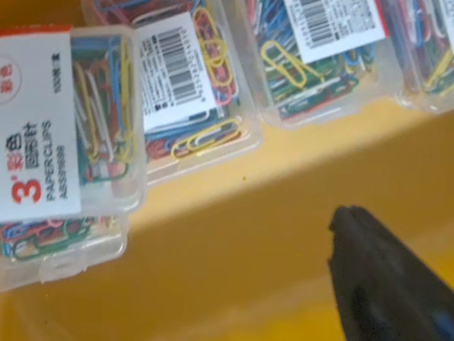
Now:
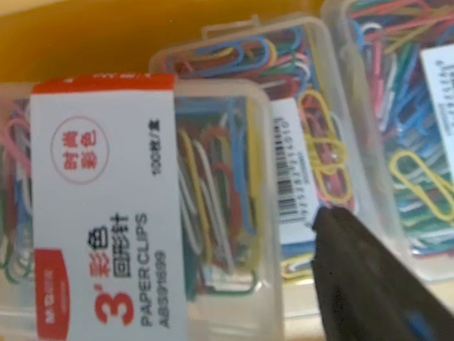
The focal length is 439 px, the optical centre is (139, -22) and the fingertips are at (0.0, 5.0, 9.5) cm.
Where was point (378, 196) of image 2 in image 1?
[255, 80]
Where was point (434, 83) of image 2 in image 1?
out of view
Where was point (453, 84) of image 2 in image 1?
out of view
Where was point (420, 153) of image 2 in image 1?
[281, 43]
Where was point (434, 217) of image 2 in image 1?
[293, 87]
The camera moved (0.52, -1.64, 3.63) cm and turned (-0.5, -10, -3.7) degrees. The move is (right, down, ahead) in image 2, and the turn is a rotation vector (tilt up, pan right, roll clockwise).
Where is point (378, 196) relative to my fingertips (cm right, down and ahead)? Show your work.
In image 1: (255, 80)
Lens distortion: small
Without the rotation = (255, 80) rotated by (0.5, 10, 3.7) degrees = (334, 93)
Shift in y = 93 - 196 = -103 px
Pixels from centre = 93 - (-22) = 115 px
Depth = (focal length · move down - pixels from centre · move ahead) / shift = (439 · (-1.64) - 115 · 3.63) / (-103) = (-719.96 - 417.45) / (-103) = -1137.41 / (-103) = 11.0 cm
Right of the camera ≈ 6.0 cm
Down from the camera ≈ 5.1 cm
From the fingertips = (right, down, depth) - fingertips = (6.0, 5.1, 11.0) - (0.0, 5.0, 9.5) = (6.0, 0.1, 1.5) cm
Between the fingers? no
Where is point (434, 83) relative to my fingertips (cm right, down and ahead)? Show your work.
In image 1: out of view, so can't triangulate
Estimated depth ≈ 10.7 cm
Right of the camera ≈ 7.2 cm
Down from the camera ≈ 2.4 cm
From the fingertips = (right, down, depth) - fingertips = (7.2, 2.4, 10.7) - (0.0, 5.0, 9.5) = (7.2, -2.6, 1.2) cm
Between the fingers? no
